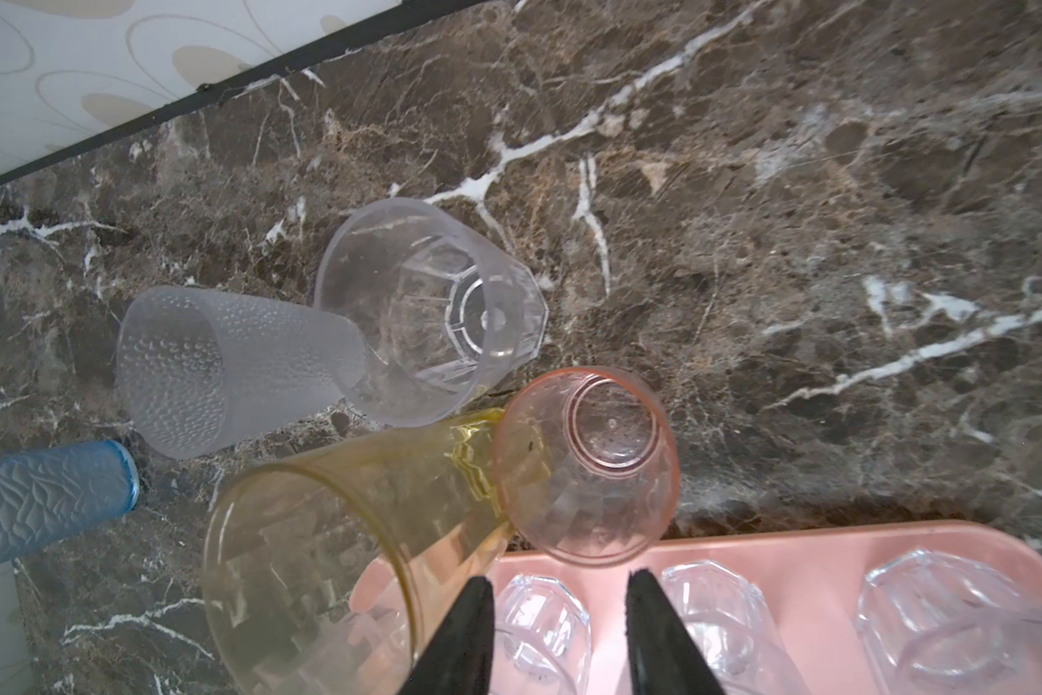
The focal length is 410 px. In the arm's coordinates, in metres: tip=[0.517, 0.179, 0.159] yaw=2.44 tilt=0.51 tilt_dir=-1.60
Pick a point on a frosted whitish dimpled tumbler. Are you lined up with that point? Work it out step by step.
Frosted whitish dimpled tumbler: pixel (229, 363)
Going straight down, the gripper lands at: (639, 440)
Offset right in the picture: about -0.175 m
Offset up in the picture: about 0.043 m
Picture right, in the arm's axes = (cos(yaw), sin(yaw)) = (cos(2.44), sin(2.44)) = (-0.764, 0.645)
Picture up, in the arm's axes = (-sin(yaw), cos(yaw)) = (-0.645, -0.764)
Move = offset right * picture right + offset up * picture up = -0.175 * (-0.764, 0.645) + 0.043 * (-0.645, -0.764) = (0.106, -0.146) m
Goal = tip + move = (0.517, 0.179) + (0.106, -0.146) = (0.623, 0.033) m
Distance to move = sqrt(0.106^2 + (-0.146)^2) = 0.180 m
Lined up (within 0.02 m)? 0.180 >= 0.02, so no
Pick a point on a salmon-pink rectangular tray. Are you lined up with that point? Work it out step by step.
Salmon-pink rectangular tray: pixel (806, 567)
Going straight down, the gripper lands at: (639, 440)
Offset right in the picture: about 0.082 m
Offset up in the picture: about -0.054 m
Picture right, in the arm's axes = (cos(yaw), sin(yaw)) = (cos(2.44), sin(2.44)) = (-0.764, 0.645)
Picture up, in the arm's axes = (-sin(yaw), cos(yaw)) = (-0.645, -0.764)
Move = offset right * picture right + offset up * picture up = 0.082 * (-0.764, 0.645) + (-0.054) * (-0.645, -0.764) = (-0.028, 0.094) m
Goal = tip + move = (0.517, 0.179) + (-0.028, 0.094) = (0.489, 0.273) m
Distance to move = sqrt((-0.028)^2 + 0.094^2) = 0.098 m
Lined up (within 0.02 m)? 0.098 >= 0.02, so no
